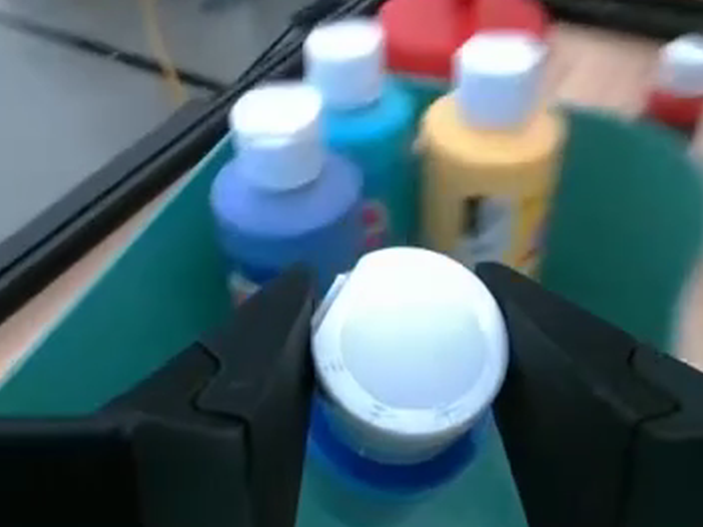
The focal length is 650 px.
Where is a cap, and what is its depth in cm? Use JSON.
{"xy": [275, 117], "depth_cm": 19.3}
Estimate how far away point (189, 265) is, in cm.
25.0
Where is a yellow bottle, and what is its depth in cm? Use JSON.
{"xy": [491, 139], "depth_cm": 21.6}
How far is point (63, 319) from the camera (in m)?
0.197
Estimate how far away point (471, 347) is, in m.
0.087
